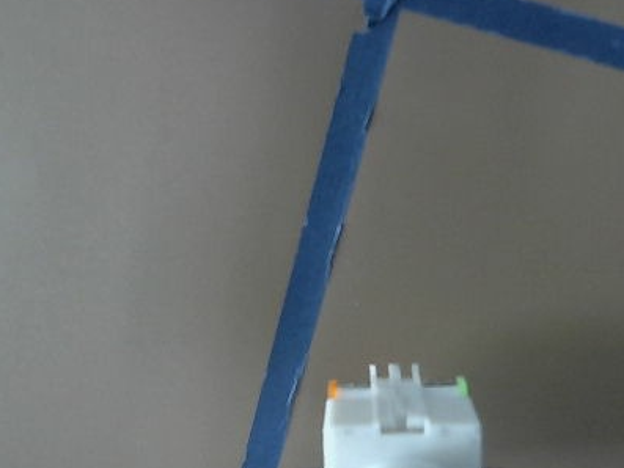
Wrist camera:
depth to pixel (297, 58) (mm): 186
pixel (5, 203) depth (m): 0.20
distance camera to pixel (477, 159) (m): 0.19
